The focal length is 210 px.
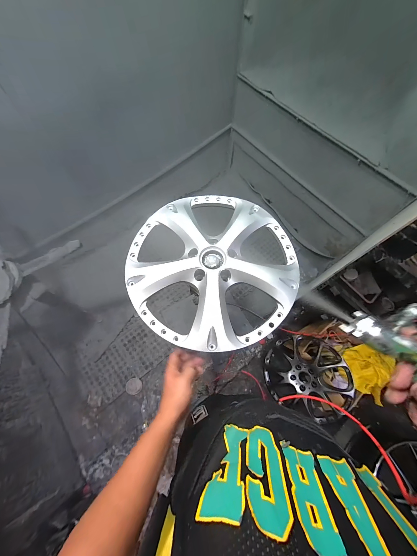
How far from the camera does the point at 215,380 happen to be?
1.363m

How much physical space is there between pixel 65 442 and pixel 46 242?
126.2 centimetres

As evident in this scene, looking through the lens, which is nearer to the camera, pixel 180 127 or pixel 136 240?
pixel 136 240

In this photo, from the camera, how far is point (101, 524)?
298 millimetres

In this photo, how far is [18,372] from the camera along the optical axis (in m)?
1.174

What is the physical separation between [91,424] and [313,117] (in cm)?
244.5

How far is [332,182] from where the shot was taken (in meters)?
1.238

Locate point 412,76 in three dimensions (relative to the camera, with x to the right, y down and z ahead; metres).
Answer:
(1.008, -0.995, 1.014)

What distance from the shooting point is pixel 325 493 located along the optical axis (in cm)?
23.0

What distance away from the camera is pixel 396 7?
0.955m

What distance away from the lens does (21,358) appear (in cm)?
131.7

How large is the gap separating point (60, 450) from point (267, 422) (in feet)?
4.074

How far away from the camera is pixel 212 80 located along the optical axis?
1419mm

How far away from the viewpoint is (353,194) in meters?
1.161

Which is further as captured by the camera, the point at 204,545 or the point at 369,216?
the point at 369,216

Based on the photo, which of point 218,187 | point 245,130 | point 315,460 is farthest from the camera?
point 218,187

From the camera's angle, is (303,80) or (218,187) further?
(218,187)

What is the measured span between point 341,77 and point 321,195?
0.662 metres

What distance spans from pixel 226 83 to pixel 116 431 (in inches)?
93.29

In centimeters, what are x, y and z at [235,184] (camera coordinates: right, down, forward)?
(27.0, -92.2, 203.7)

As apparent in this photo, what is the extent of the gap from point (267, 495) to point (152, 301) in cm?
139.9

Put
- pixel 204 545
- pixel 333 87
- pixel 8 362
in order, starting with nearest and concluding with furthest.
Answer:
1. pixel 204 545
2. pixel 8 362
3. pixel 333 87

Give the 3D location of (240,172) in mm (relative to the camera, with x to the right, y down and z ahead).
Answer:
(304, -1013, 1968)
